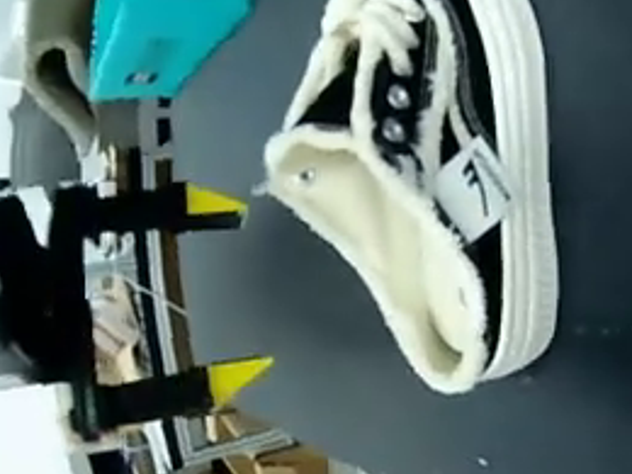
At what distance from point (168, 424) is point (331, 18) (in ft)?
4.579

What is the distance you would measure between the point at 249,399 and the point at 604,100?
54.3 cm

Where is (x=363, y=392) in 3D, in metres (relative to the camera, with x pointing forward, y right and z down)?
(0.387, 0.036, 0.122)

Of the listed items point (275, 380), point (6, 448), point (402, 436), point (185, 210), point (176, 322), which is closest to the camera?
point (185, 210)

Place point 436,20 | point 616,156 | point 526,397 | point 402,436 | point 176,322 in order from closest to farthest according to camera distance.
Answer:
point 616,156
point 436,20
point 526,397
point 402,436
point 176,322

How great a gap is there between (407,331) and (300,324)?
228 mm

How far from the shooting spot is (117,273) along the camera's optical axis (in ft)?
4.747

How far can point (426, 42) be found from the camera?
0.223 meters

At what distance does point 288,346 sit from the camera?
504mm

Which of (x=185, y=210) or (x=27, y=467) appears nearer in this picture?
(x=185, y=210)

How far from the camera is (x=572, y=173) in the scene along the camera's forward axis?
21.9cm

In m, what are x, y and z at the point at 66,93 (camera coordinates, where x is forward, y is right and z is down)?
(1.797, -0.986, -0.599)

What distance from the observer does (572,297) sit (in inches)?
8.71

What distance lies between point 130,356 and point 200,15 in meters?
1.215

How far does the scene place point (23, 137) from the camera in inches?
108.62

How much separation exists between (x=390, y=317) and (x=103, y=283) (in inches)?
58.88

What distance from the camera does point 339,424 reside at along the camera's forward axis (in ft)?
1.397

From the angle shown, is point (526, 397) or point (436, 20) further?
point (526, 397)

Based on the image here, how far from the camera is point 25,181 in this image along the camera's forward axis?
2.758 m

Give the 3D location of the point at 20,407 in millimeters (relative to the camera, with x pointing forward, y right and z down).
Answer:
(2666, -1877, 938)

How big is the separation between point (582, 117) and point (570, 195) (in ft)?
0.126

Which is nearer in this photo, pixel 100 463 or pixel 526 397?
pixel 526 397

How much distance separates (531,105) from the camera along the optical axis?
0.223 metres
